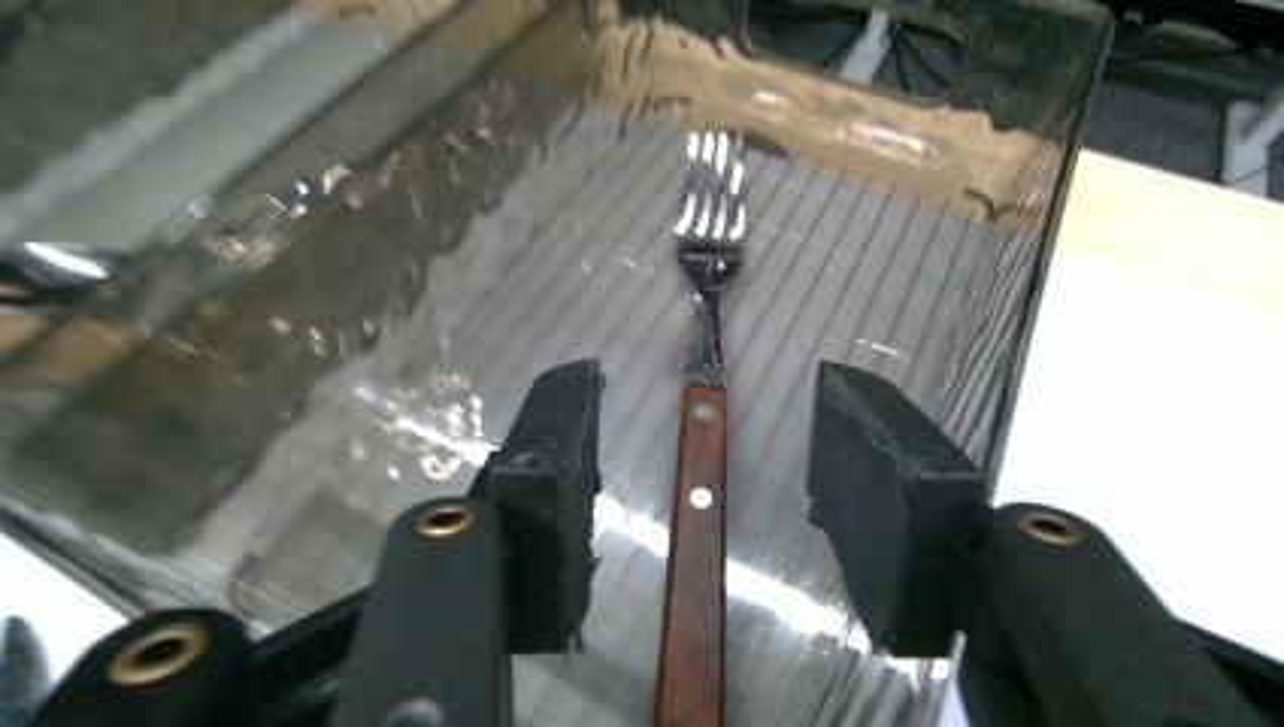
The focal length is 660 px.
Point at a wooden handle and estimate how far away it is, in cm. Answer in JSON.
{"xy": [688, 680], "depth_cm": 15.4}
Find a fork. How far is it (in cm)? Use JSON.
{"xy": [710, 222], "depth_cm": 25.1}
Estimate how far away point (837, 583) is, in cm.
17.7
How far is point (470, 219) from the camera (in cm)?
20.8
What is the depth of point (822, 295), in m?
0.232
